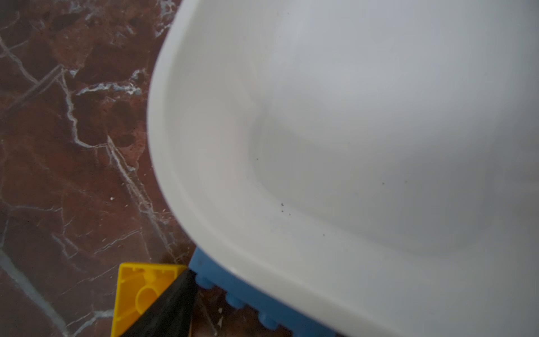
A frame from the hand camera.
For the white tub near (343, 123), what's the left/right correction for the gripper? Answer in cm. Measured sideways from the fingers, the position of the white tub near (343, 123) is 5.0 centimeters to the right.
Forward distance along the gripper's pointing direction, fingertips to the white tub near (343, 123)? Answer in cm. The white tub near (343, 123) lies ahead of the gripper tips, along the gripper axis, by 5.0 centimeters.
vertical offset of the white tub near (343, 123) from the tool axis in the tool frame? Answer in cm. For the arm to point straight at the white tub near (343, 123), its up/down shift in the gripper's frame is 6.0 centimeters up.
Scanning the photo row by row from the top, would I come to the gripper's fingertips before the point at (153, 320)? Yes.
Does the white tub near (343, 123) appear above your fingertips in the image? Yes.
